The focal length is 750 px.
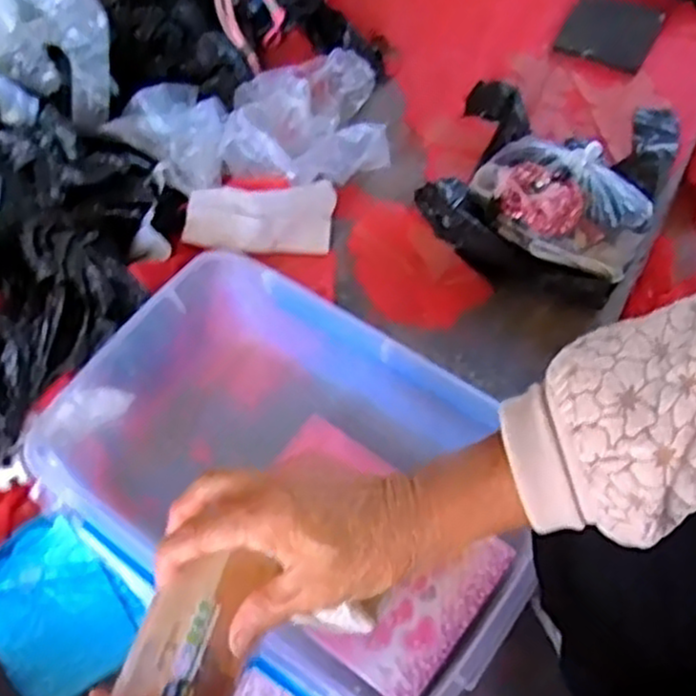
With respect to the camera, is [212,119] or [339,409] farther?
[212,119]

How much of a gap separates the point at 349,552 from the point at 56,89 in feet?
2.027

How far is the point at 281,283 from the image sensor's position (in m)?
0.634

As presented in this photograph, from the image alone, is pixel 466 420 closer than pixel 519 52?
Yes

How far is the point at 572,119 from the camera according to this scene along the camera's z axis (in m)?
0.826

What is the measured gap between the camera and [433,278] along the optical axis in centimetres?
73.4

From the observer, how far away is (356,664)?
53.4cm

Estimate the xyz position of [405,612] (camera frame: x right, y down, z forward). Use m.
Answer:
(0.043, 0.200, 0.552)

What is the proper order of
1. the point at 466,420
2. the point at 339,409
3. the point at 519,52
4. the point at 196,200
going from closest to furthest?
the point at 466,420 → the point at 339,409 → the point at 196,200 → the point at 519,52

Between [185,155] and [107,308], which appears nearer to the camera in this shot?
[107,308]

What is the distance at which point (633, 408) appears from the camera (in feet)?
1.001

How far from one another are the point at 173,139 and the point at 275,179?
109 millimetres

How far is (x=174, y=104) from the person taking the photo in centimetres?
82.0

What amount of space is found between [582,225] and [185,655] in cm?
55.1

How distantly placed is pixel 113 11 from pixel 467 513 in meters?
0.700

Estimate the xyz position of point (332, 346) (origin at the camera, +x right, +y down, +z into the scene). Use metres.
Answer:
(-0.012, 0.000, 0.634)

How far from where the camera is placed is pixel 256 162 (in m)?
0.768

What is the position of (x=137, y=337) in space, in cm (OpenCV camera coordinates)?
(-17.5, -0.7, 63.7)

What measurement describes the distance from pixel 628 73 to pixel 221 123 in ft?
1.520

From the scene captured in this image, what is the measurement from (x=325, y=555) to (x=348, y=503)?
2.6 cm

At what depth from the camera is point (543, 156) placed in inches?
29.76

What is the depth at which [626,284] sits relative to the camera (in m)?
0.716

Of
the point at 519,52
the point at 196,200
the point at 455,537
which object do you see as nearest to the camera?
the point at 455,537
